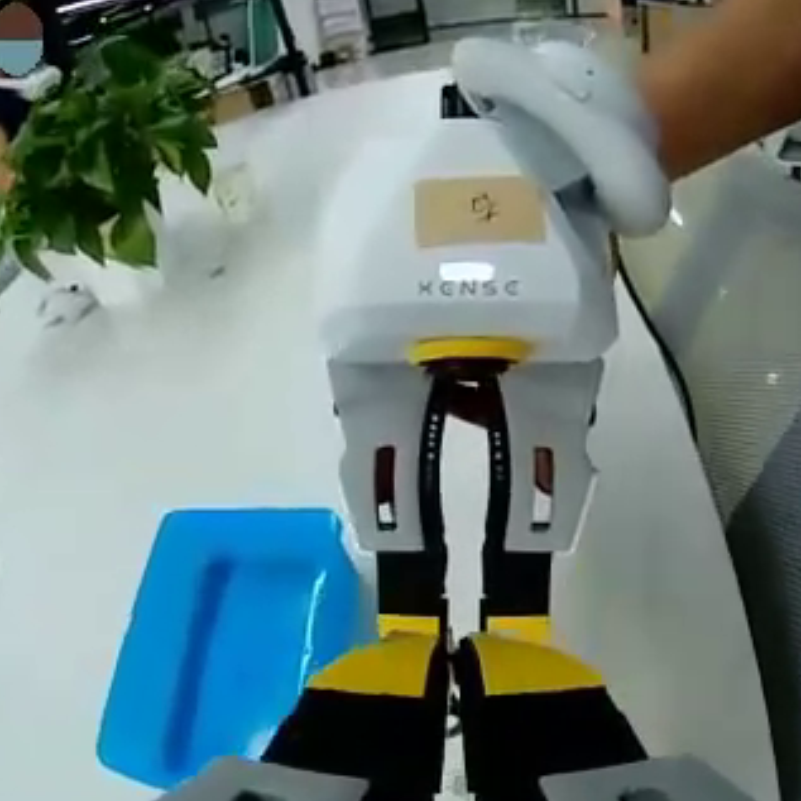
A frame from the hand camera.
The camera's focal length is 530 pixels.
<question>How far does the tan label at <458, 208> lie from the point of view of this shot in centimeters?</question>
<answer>about 9.8cm</answer>
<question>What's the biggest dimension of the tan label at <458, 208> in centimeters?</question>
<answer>about 2.4cm</answer>
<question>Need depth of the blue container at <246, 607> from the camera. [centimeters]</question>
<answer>about 29.4cm</answer>
